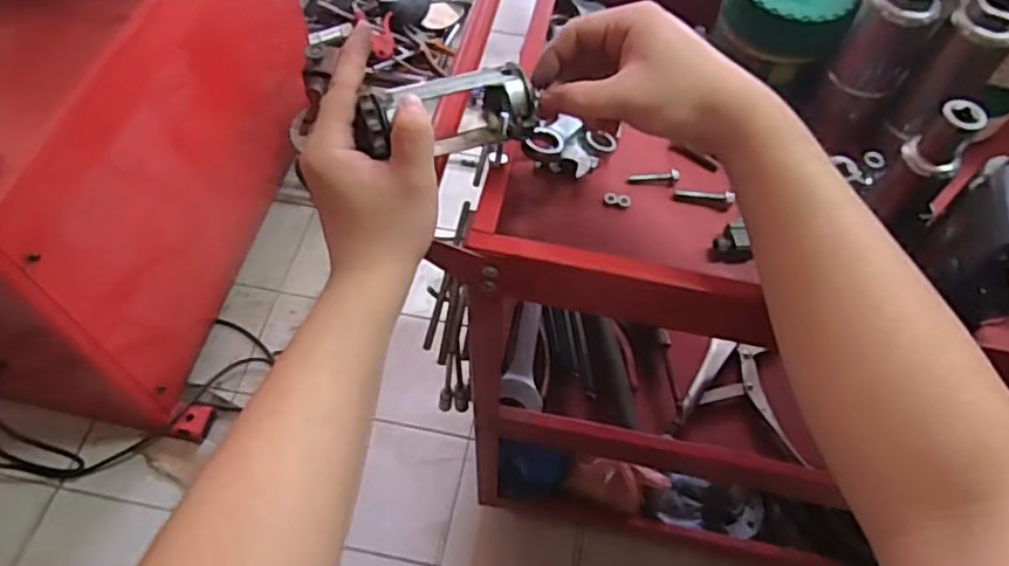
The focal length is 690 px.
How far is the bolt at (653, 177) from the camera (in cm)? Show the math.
Opposite edges: (627, 178), (680, 176)
Real size across the view ≈ 4.2 cm
Apparent size = √((680 - 627)² + (178 - 176)²) = 53 px
Distance = focal length · real size / apparent size = 690 · 4.2 / 53 = 54.7 cm
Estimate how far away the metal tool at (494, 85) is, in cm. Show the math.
Opposite edges: (353, 130), (538, 97)
Real size across the view ≈ 12.1 cm
Apparent size = √((538 - 353)² + (130 - 97)²) = 188 px
Distance = focal length · real size / apparent size = 690 · 12.1 / 188 = 44.4 cm
